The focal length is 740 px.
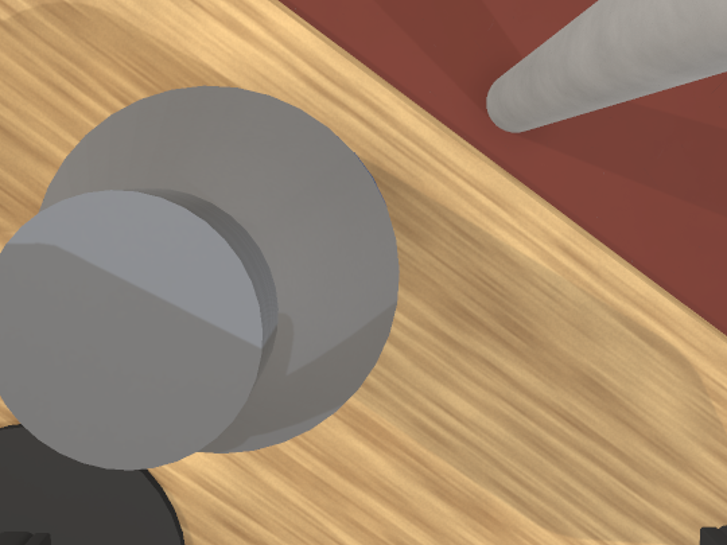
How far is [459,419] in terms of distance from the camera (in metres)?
0.232

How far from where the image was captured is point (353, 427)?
0.233m

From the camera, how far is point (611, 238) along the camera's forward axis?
1.137 metres

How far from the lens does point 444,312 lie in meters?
0.228

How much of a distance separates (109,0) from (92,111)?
33 mm

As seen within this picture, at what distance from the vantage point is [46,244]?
0.248 ft

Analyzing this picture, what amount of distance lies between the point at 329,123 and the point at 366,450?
0.337 ft

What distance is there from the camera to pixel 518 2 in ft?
3.588

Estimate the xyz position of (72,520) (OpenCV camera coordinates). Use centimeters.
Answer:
(-9.3, 7.9, 23.4)

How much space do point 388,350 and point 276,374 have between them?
131 mm

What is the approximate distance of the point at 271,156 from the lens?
106 mm

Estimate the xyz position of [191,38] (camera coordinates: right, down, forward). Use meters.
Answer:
(-0.051, -0.070, 0.218)

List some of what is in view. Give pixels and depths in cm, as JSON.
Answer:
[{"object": "bottle", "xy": [186, 289], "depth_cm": 7.6}, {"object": "coaster", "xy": [58, 498], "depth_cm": 23.3}]

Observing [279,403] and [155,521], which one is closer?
[279,403]

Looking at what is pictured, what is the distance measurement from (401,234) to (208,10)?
0.289 ft

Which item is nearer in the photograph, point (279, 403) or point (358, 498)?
point (279, 403)

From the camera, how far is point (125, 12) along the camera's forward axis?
217 mm
